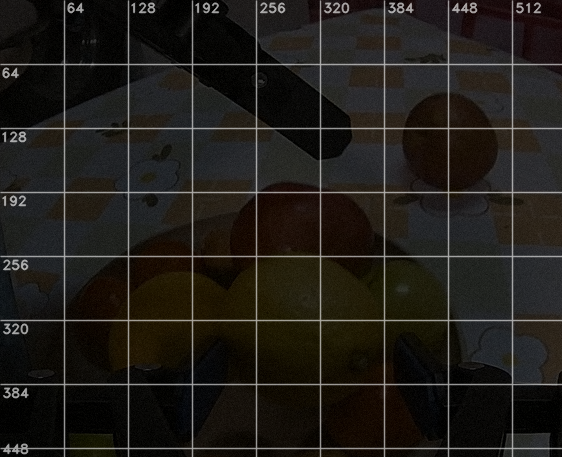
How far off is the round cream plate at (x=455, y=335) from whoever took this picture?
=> Approximately 19.7 cm
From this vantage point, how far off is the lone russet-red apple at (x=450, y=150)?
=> Approximately 28.7 cm
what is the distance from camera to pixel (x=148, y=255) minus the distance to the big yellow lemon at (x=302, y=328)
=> Approximately 10.8 cm
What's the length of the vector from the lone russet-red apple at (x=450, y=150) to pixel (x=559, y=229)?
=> Approximately 8.7 cm
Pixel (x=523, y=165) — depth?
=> Approximately 33.0 cm
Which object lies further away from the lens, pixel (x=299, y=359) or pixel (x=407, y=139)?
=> Pixel (x=407, y=139)
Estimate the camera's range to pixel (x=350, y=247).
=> Approximately 21.7 cm
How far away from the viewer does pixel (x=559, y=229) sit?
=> Approximately 27.3 cm
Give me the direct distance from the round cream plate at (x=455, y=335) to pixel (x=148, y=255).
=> Approximately 15.3 cm
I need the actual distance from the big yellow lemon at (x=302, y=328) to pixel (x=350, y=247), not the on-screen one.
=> Approximately 8.8 cm
